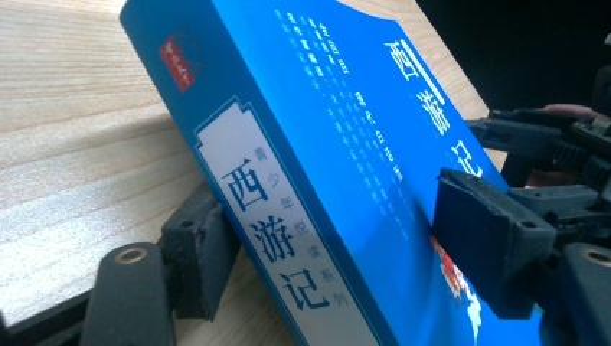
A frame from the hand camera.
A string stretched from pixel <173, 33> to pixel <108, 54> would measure 6.1 centimetres.
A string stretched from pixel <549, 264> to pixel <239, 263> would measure 8.2 centimetres.
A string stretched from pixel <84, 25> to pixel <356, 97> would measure 10.1 centimetres.
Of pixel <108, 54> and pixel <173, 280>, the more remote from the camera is pixel <108, 54>.
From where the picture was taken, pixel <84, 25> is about 11.1 centimetres away.
